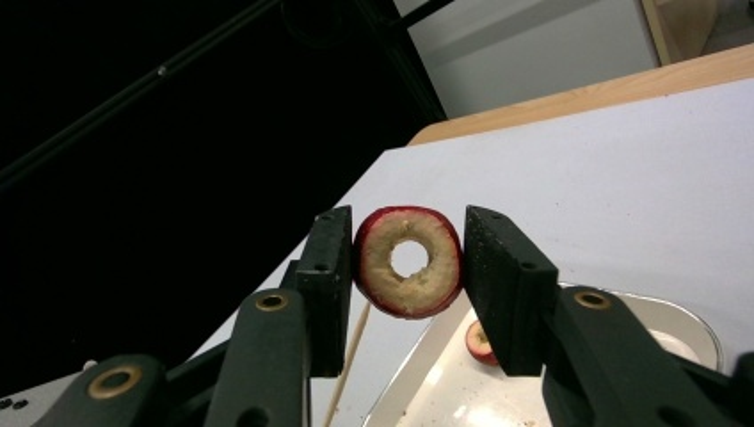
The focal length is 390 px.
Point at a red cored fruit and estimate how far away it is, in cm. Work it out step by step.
Pixel: (411, 298)
Opposite edges: (408, 205), (408, 317)
Size in the image = 317 - 205 = 112 px
Physical size ≈ 2.5 cm
Depth = focal length * physical size / size in the image = 390 * 2.5 / 112 = 8.7 cm
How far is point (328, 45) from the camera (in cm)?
137.6
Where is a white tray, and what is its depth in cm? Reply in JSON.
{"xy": [447, 390], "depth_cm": 23.7}
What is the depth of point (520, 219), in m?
0.322
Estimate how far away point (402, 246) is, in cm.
40.0
